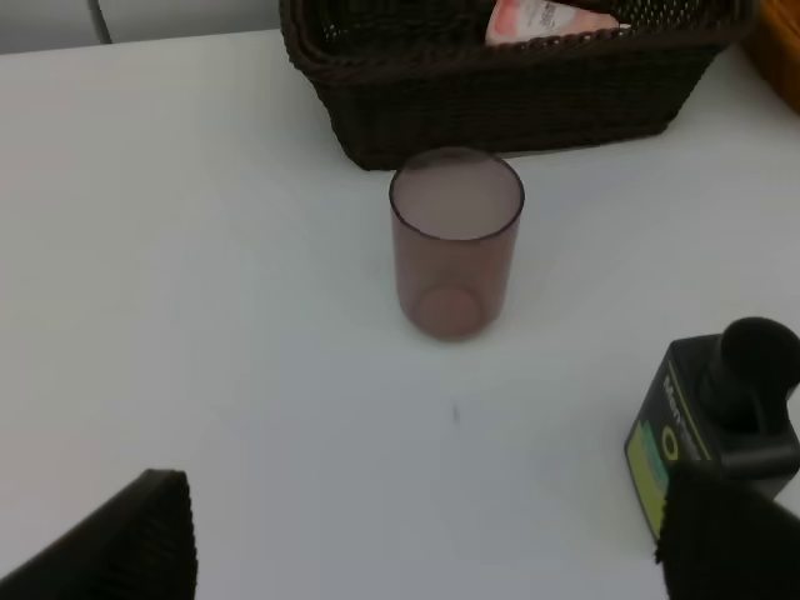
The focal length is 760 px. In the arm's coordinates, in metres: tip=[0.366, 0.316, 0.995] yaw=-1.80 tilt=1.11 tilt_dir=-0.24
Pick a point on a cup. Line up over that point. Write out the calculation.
Cup: at (456, 241)
Going straight down, the gripper lands: below the image
Gap right in the image ≈ 0.025 m
Gap up in the image ≈ 0.194 m
Image right, in the arm's axes = (cos(yaw), sin(yaw)) = (cos(-1.80), sin(-1.80)) = (-0.227, -0.974)
Image up, in the arm's axes = (-sin(yaw), cos(yaw)) = (0.974, -0.227)
Move = gap right × image right + gap up × image up = 0.025 × (-0.227, -0.974) + 0.194 × (0.974, -0.227) = (0.183, -0.068) m
New position = tip + move = (0.366, 0.316) + (0.183, -0.068) = (0.549, 0.248) m
Distance to move = √(0.183² + (-0.068)²) = 0.195 m
Lined up before moving (within 0.02 m)? 0.195 ≥ 0.02, so no
